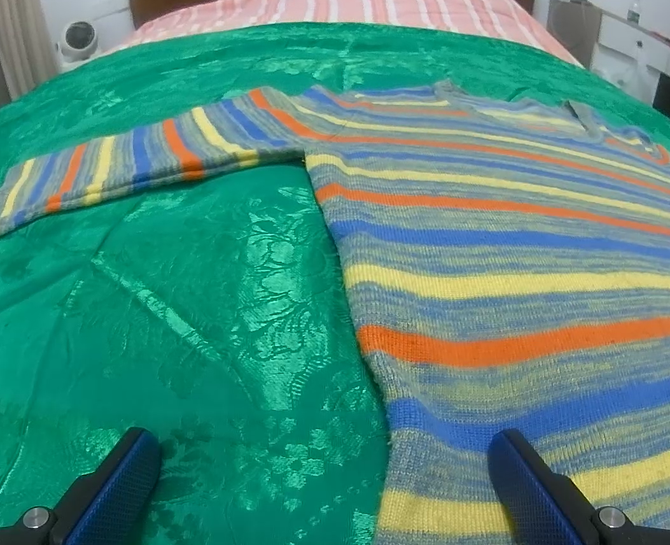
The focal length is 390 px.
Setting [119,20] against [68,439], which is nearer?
[68,439]

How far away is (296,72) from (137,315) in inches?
14.03

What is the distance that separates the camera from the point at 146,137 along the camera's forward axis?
0.245m

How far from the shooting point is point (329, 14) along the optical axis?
106.8 centimetres

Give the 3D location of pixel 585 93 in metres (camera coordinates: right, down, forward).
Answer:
(0.380, -0.287, 0.465)

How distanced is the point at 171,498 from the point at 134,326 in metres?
0.061

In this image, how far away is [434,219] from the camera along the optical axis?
161 mm

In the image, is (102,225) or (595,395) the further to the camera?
(102,225)

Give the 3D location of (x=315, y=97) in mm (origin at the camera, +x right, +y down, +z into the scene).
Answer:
(-15, -142, 295)

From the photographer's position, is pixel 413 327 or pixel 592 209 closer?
pixel 413 327

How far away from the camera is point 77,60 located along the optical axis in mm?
1318

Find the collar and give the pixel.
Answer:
[580,113]

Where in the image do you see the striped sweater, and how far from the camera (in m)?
[548,307], 0.124 m

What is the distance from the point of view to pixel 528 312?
0.400ft

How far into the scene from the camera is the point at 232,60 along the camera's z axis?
1.514ft

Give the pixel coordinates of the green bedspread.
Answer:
(103, 346)

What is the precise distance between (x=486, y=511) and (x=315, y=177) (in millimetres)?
155

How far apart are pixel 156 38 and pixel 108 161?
1100 millimetres

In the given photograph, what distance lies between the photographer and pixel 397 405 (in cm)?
9.5

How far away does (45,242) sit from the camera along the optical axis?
0.157 meters
